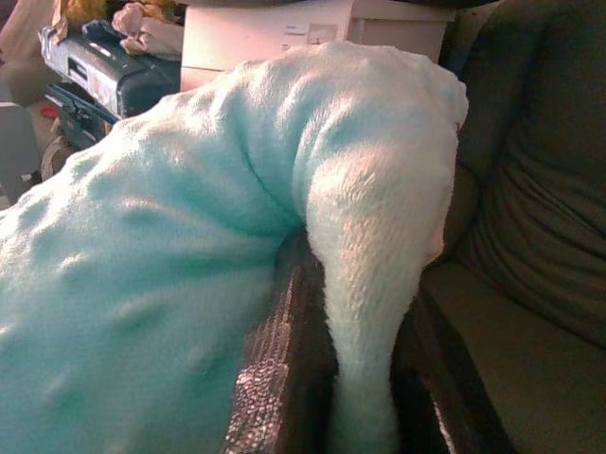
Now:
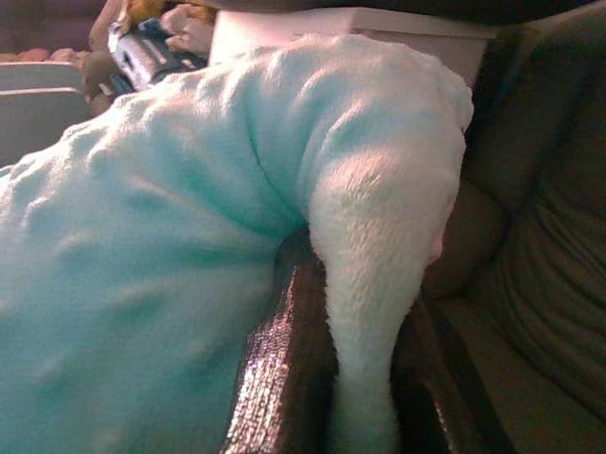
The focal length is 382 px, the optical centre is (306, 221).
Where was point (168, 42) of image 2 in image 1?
[122, 44]
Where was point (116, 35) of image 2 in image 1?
[52, 41]
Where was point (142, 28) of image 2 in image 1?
[86, 32]
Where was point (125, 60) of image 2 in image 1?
[71, 67]
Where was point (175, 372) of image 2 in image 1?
moved
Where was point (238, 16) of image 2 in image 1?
[214, 12]
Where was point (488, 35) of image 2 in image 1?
[449, 18]
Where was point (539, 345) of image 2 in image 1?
[531, 289]
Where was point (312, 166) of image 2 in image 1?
moved
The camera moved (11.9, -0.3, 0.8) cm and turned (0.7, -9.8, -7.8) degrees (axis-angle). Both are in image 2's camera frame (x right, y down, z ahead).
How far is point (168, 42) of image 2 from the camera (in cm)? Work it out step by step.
Same point in image 1: (122, 44)
Lens distortion: small
Without the rotation = (122, 44) rotated by (-0.7, 9.8, 7.8) degrees = (221, 42)
Parallax in x = 221 - 168 = 53 px
Pixels from centre = 221 - 306 = -85 px
Depth = (focal length * move right - pixels from centre * move ahead) / parallax = (382 * 11.9 - (-85) * 0.8) / 53 = (4545.8 - (-68)) / 53 = 4613.8 / 53 = 87.1 cm
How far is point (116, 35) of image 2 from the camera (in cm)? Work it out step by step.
Same point in image 1: (52, 41)
Lens distortion: small
Without the rotation = (52, 41) rotated by (-0.7, 9.8, 7.8) degrees = (161, 36)
Parallax in x = 161 - 116 = 45 px
Pixels from centre = 161 - 306 = -145 px
Depth = (focal length * move right - pixels from centre * move ahead) / parallax = (382 * 11.9 - (-145) * 0.8) / 45 = (4545.8 - (-116)) / 45 = 4661.8 / 45 = 103.6 cm
